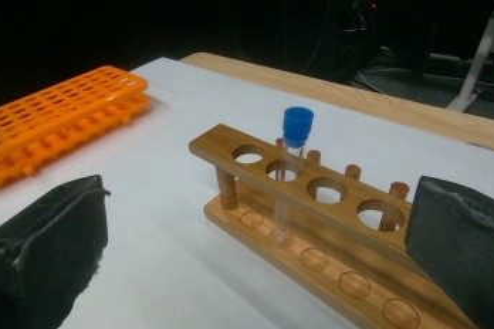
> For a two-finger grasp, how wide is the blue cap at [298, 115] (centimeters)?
Close to 1.4 cm.
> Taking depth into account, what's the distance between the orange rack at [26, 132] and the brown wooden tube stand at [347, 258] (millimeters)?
Around 363 mm.
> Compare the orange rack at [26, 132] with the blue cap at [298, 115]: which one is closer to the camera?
The closer one is the blue cap.
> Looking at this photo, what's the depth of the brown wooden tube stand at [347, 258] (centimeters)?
Somewhere near 21.9 cm.
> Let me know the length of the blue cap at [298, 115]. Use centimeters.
Around 2.3 cm long.
